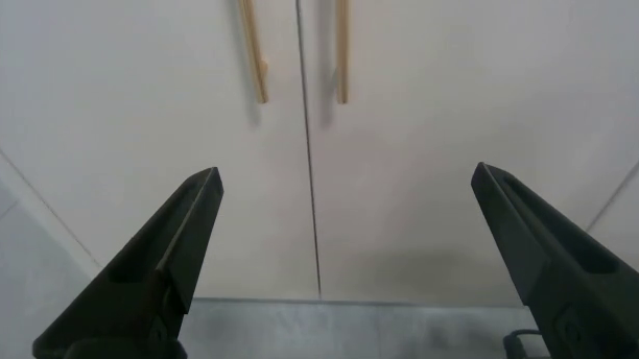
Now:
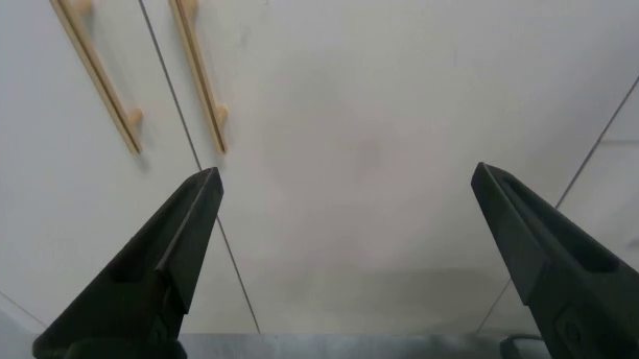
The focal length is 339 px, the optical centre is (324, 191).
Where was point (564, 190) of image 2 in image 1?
out of view
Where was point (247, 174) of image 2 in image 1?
[367, 131]
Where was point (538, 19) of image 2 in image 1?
out of view
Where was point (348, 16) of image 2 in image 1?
out of view
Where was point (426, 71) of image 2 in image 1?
[551, 34]
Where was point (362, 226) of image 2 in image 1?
[454, 186]
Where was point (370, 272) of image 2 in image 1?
[447, 234]
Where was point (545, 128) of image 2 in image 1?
out of view
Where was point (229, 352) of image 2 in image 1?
[285, 321]
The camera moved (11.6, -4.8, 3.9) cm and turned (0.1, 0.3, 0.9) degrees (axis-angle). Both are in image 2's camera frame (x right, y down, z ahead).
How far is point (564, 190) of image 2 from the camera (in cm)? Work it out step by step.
Match in image 1: out of view, so can't triangulate
Depth by eye ≈ 34.1 cm
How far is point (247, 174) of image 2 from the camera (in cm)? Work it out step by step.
Match in image 1: (367, 131)
Lens distortion: small
With the camera's turn undone = (367, 131) rotated by (-0.1, -0.3, -0.9) degrees = (364, 131)
Parallax in x = 364 - 247 = 117 px
Pixels from centre = 364 - 324 = 40 px
Depth = (focal length * move right - pixels from centre * move ahead) / parallax = (339 * 11.6 - 40 * 3.9) / 117 = (3932.4 - 156) / 117 = 3776.4 / 117 = 32.3 cm
